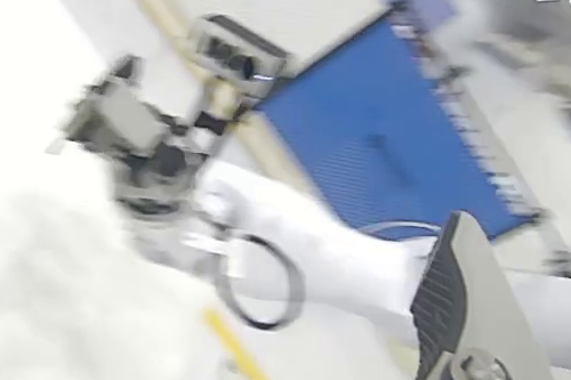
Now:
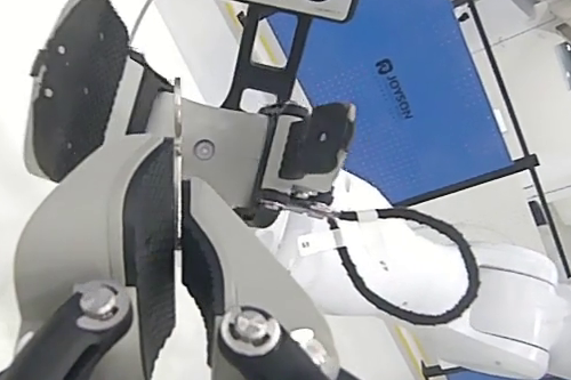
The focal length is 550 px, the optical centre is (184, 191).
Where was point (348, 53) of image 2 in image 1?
[337, 131]
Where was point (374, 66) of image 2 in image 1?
[365, 141]
